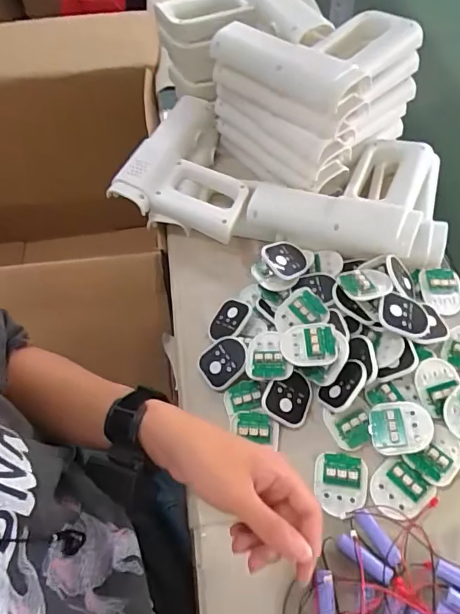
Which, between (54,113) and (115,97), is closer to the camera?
(115,97)

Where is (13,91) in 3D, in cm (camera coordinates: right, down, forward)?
(-46.9, -46.6, 101.0)

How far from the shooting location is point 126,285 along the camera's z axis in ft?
2.037

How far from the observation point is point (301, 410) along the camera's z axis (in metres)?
0.489

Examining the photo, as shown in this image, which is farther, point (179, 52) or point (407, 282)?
point (179, 52)

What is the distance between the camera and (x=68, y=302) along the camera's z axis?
2.053 ft

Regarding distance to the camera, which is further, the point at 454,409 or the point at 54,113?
the point at 54,113

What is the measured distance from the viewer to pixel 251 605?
41.6 cm

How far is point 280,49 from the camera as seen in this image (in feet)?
1.860

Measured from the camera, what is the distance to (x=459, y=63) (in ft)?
3.364

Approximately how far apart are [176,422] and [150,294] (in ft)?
0.881

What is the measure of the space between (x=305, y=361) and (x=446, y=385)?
0.481 feet

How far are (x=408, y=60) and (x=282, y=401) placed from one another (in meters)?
0.447

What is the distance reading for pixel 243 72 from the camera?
0.577 metres

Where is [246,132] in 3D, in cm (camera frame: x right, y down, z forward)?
(2.3, -24.5, 65.0)

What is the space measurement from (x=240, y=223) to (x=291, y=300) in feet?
0.480

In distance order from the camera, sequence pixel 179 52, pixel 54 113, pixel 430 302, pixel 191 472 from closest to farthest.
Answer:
pixel 191 472
pixel 430 302
pixel 179 52
pixel 54 113

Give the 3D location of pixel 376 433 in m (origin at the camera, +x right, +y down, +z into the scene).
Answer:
(0.145, 0.125, 0.467)

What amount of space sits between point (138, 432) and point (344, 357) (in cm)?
22.4

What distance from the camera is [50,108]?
39.62 inches

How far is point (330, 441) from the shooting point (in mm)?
480

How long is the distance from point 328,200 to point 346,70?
0.485 ft

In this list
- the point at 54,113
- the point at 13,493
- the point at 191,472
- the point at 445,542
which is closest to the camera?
the point at 13,493
